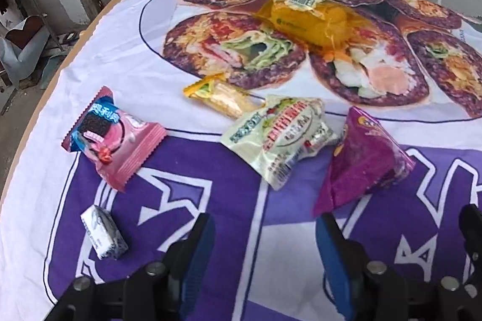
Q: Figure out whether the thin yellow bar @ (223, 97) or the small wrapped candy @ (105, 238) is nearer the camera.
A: The small wrapped candy is nearer the lens.
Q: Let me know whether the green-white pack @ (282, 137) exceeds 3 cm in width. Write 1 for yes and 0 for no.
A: 1
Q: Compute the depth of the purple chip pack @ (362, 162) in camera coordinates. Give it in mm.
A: About 133 mm.
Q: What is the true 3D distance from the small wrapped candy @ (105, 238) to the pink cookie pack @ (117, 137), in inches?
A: It's about 2.9 in.
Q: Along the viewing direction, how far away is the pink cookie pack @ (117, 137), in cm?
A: Around 16.6 cm.
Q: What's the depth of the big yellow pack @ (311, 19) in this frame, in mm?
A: Looks like 203 mm.
